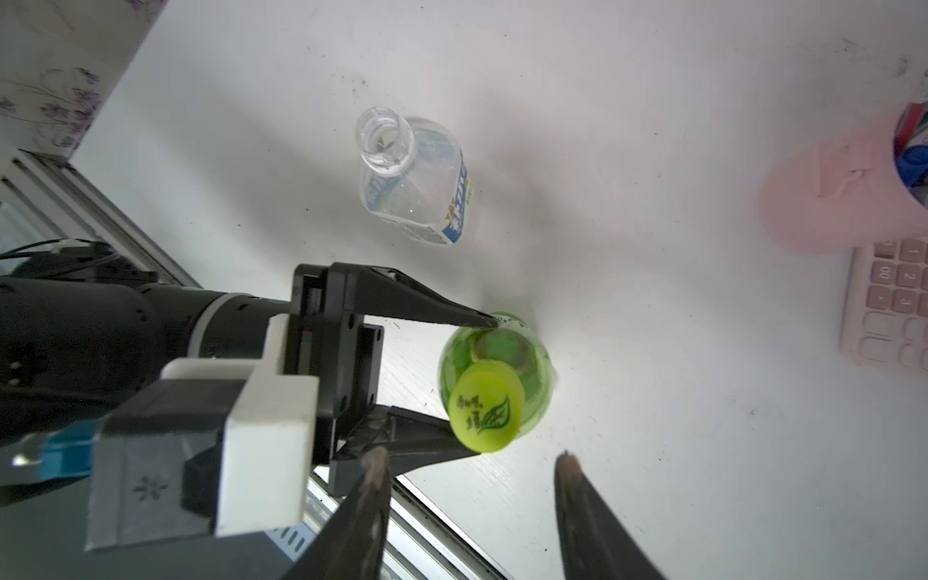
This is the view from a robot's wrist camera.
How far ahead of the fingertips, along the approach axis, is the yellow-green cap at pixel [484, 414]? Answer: Around 0.029 m forward.
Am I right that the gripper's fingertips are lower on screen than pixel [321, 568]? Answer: No.
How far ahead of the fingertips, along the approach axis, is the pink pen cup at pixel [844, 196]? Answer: Around 0.196 m forward.
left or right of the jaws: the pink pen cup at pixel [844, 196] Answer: I'd say right.
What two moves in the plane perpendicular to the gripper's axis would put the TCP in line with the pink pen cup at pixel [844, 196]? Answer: Move 0.292 m right and 0.034 m up.
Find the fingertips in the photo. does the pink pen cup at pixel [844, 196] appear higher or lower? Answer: In the photo, the pink pen cup at pixel [844, 196] appears higher than the fingertips.
